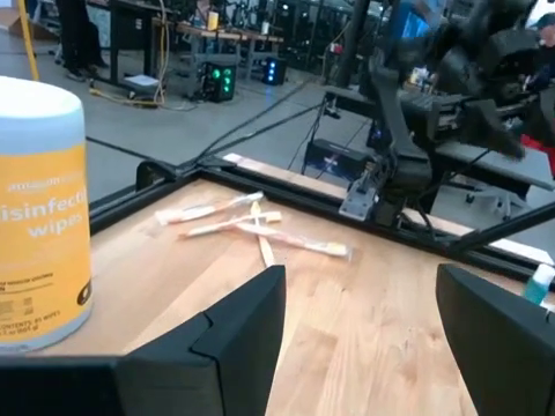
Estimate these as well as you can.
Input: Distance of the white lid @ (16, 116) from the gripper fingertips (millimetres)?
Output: around 269 millimetres
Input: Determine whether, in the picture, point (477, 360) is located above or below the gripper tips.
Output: below
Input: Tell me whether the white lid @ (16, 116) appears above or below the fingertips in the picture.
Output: above
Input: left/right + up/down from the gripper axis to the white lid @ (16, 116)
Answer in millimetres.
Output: 216 millimetres to the left / 31 millimetres up
